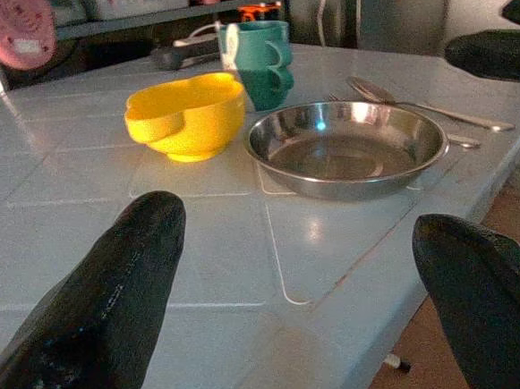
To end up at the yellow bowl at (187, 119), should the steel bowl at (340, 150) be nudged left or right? left
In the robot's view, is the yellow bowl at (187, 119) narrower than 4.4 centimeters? no
